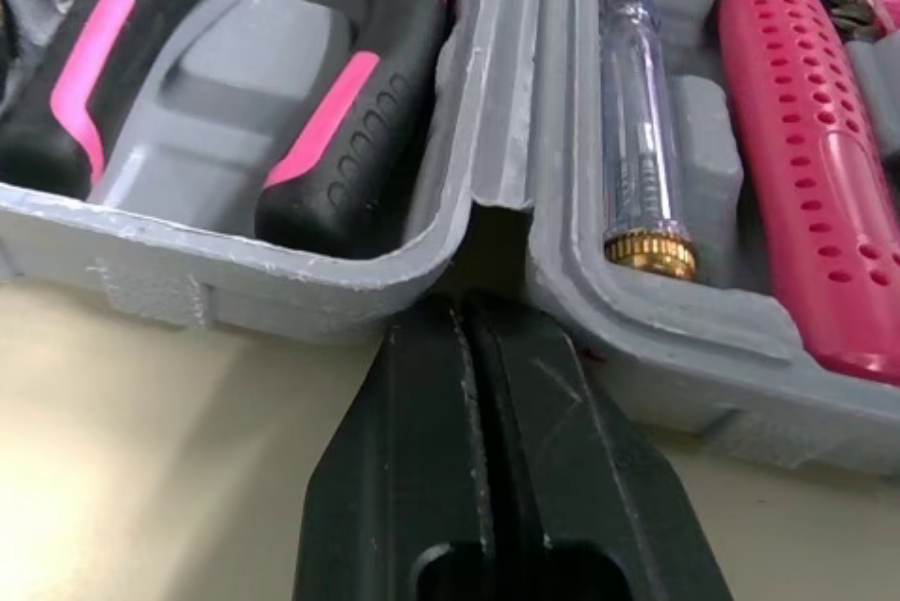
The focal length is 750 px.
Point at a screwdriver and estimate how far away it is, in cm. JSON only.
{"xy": [848, 281], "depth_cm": 9.5}
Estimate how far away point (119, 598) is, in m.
0.078
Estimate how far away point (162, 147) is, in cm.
10.7
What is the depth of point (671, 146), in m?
0.112
